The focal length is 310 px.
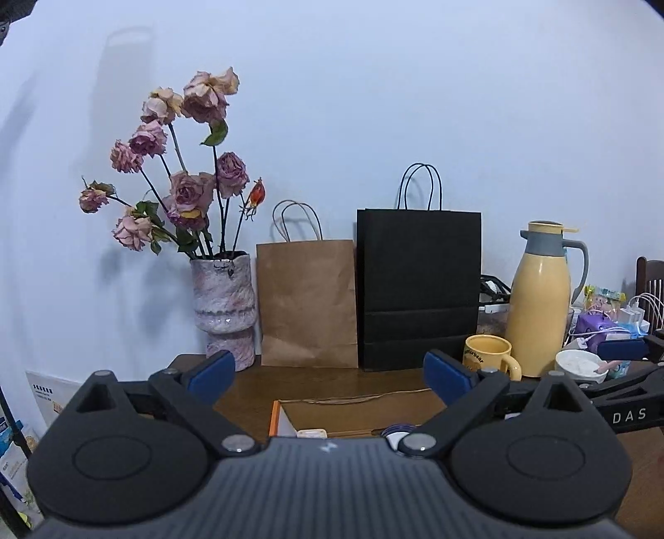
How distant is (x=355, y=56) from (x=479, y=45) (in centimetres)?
36.6

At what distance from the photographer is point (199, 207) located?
1.520ft

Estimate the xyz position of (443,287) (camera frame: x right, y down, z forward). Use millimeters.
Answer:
(228, 23, 600)

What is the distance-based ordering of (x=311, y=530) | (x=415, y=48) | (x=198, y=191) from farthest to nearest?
1. (x=415, y=48)
2. (x=198, y=191)
3. (x=311, y=530)

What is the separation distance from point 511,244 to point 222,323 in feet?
2.350

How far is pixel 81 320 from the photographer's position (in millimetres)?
676

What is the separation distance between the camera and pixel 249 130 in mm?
623

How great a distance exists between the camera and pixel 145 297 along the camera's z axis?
0.679m

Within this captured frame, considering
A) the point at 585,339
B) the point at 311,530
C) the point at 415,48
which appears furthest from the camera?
the point at 415,48

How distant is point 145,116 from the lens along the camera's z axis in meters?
0.397

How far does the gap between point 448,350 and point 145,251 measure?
2.426ft

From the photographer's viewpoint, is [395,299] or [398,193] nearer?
[395,299]

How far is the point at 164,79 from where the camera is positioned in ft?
1.890

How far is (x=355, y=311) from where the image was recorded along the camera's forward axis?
0.634m

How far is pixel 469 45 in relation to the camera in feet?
1.970

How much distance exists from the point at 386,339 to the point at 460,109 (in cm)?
58.0

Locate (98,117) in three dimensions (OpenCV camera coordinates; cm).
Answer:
(-62.6, -42.8, 57.5)

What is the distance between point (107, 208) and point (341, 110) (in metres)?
0.627

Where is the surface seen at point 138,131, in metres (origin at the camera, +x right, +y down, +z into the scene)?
(-0.297, -0.224, 0.374)

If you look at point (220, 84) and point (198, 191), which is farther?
point (198, 191)

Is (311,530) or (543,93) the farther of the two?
(543,93)

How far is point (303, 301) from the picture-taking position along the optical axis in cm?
63.7

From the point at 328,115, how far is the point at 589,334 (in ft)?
2.568
